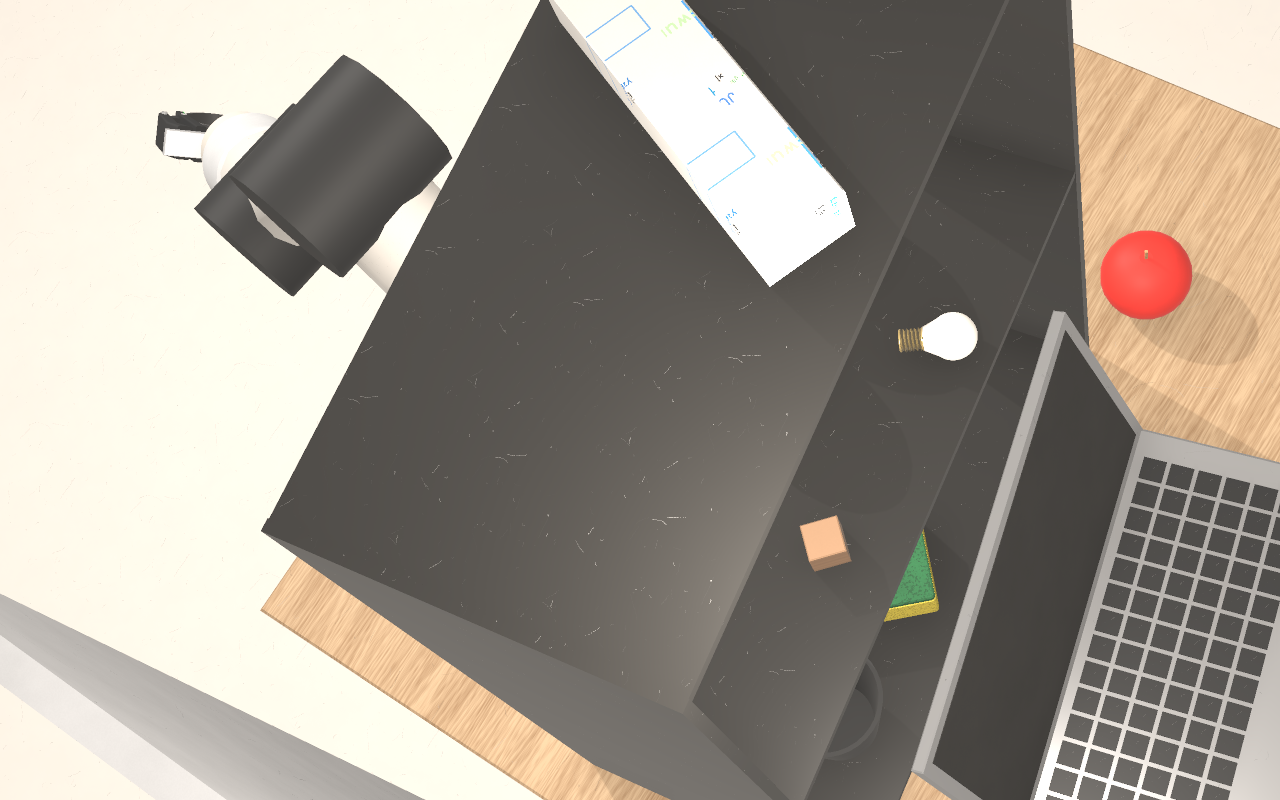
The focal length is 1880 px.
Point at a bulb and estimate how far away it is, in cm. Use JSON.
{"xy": [942, 337], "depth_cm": 106.7}
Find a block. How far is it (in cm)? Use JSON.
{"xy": [825, 543], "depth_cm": 104.4}
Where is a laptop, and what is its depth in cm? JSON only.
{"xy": [1113, 612], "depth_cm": 128.9}
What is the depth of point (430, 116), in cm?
266.8
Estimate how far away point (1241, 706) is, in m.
1.247
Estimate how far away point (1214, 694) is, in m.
1.255
